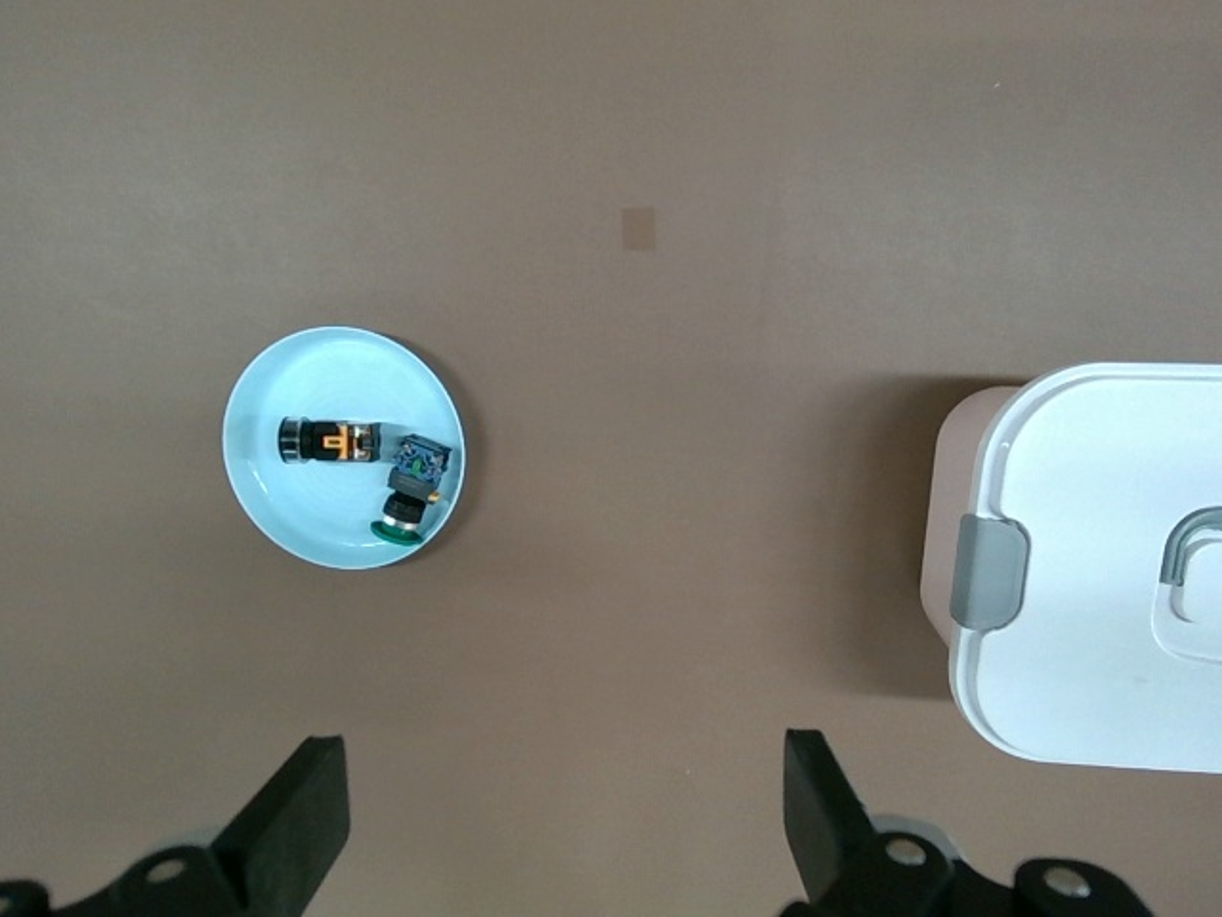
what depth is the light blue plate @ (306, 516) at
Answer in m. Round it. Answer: 0.58 metres.
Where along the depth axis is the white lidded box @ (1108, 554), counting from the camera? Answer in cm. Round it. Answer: 41 centimetres.
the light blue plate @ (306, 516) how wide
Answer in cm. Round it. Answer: 18 centimetres.
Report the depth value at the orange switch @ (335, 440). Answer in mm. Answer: 530 millimetres.
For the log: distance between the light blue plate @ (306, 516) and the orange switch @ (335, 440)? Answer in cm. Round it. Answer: 9 centimetres.
